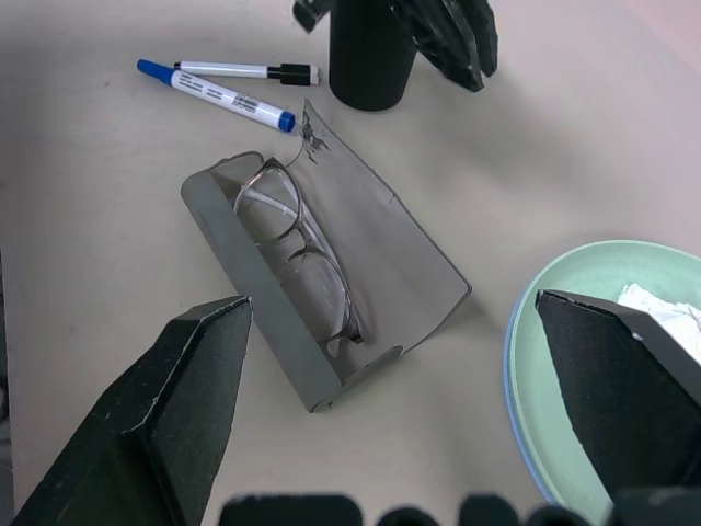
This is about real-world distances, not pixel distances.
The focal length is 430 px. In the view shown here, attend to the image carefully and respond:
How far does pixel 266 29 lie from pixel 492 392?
0.310 m

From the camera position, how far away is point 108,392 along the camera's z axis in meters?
0.065

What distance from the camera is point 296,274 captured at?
0.250 m

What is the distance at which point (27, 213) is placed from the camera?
24.5 centimetres

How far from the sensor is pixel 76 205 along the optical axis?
0.250m

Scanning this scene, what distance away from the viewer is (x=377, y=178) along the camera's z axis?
27.3 centimetres

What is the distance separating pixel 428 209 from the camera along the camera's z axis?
28.4 cm

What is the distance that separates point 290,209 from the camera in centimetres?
26.4

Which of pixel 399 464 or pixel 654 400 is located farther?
pixel 399 464

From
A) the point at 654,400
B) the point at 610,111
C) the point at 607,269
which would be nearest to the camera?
the point at 654,400

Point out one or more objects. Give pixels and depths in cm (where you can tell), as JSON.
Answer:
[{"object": "open case", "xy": [360, 253], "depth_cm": 25.5}, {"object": "glasses", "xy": [307, 263]}, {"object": "cup", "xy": [369, 54], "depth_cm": 27.6}]

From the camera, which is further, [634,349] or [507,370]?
[507,370]

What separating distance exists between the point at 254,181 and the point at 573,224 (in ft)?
0.693

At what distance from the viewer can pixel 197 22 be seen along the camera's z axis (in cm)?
33.3

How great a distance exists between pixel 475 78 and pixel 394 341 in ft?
0.456

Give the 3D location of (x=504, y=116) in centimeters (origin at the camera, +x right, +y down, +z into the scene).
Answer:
(12.2, -11.2, 33.2)

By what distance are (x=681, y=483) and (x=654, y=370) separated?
0.016 m

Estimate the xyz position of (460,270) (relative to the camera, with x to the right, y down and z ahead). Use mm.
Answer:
(71, 4, 267)
